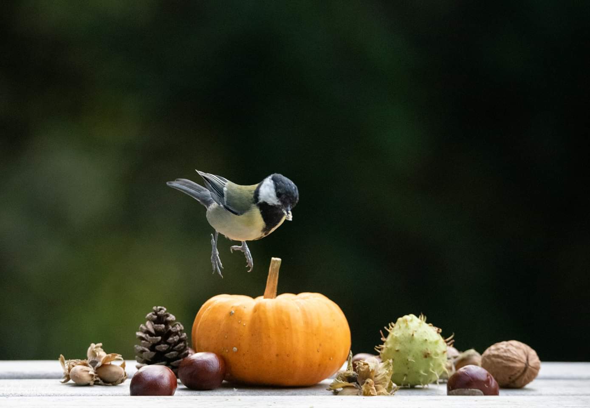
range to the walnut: 0.821 m.
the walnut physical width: 0.035 m.
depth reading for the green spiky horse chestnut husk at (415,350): 0.789 m.
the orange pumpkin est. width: 0.111 m.
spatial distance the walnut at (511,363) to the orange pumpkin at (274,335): 0.182 m.
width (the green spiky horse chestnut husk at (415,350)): 0.051 m.
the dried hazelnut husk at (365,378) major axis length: 0.041 m.
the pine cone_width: 0.038 m.
